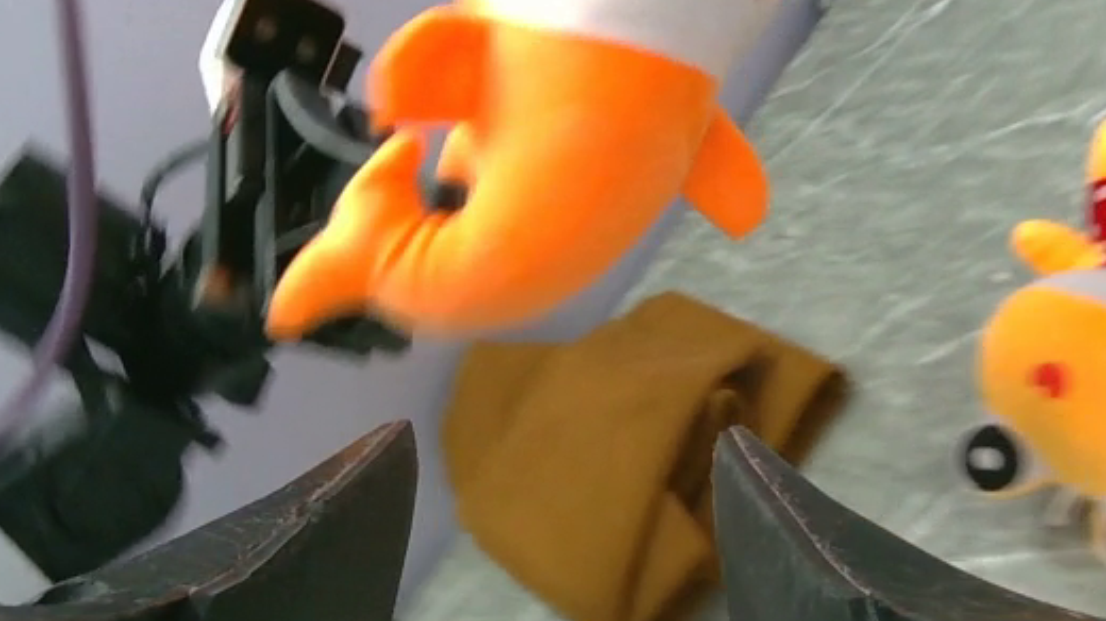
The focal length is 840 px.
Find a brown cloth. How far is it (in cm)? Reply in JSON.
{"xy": [577, 443], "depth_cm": 55.9}
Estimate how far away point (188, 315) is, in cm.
32.5
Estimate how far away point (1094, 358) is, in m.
0.322
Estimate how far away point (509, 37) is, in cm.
22.6
